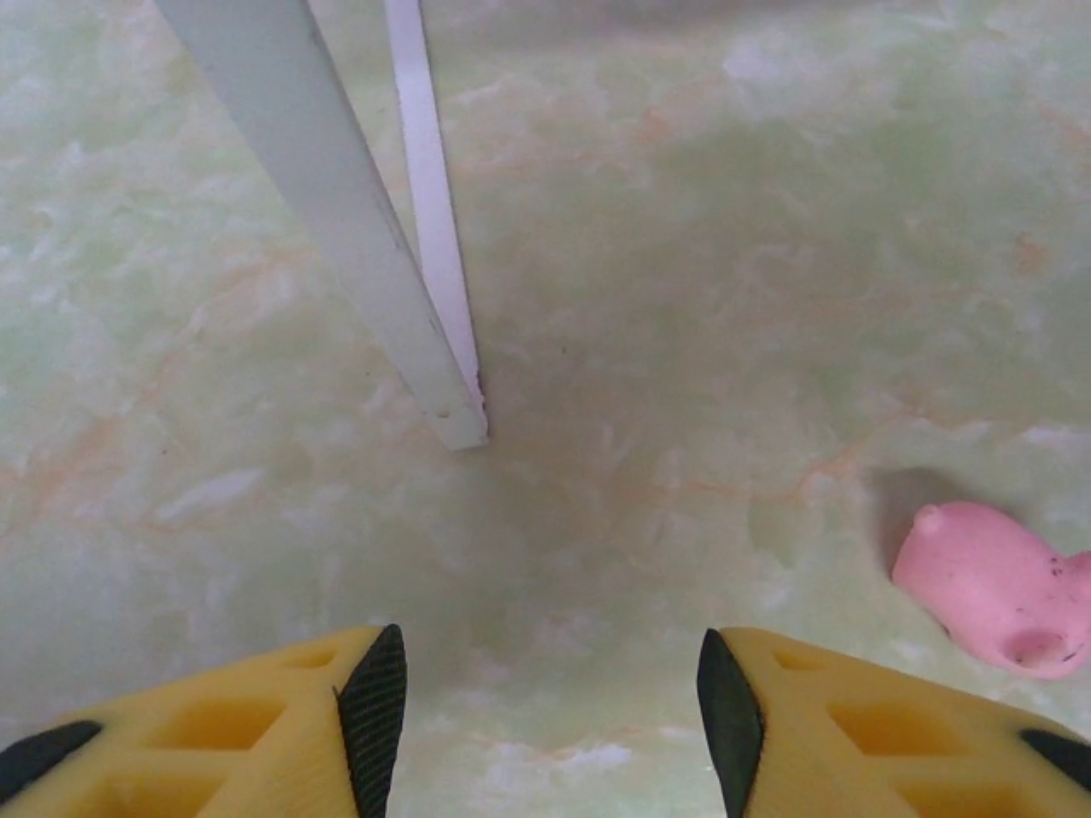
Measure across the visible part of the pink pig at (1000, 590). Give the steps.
Actual size ~ 3.1 cm
Endpoints: (973, 652), (1026, 531)
Apparent size = sqrt((1026 - 973)**2 + (652 - 531)**2) = 132 px
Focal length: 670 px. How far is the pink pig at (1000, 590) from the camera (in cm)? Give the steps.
Distance = focal length * actual size / apparent size = 670 * 3.1 / 132 = 15.7 cm
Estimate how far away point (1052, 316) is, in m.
0.197
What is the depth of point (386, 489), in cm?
18.5
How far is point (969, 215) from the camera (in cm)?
20.7
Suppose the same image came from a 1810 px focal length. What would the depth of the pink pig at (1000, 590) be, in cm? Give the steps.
Distance = focal length * actual size / apparent size = 1810 * 3.1 / 132 = 42.5 cm
